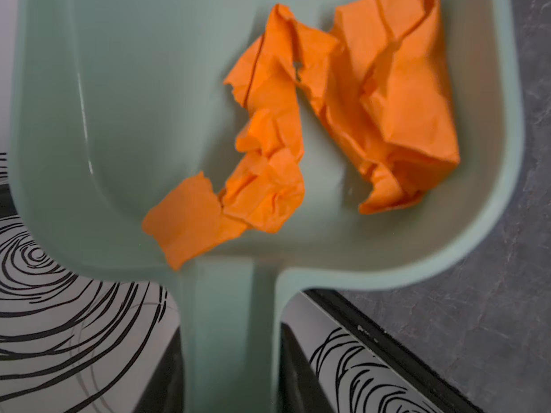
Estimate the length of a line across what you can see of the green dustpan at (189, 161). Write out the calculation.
Actual size ≈ 13.6 cm
Edge pixels: (10, 161), (520, 161)
Size in pixels = 520 − 10 = 510 px
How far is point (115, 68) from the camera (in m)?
0.115
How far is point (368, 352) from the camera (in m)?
0.427
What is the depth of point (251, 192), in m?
0.097
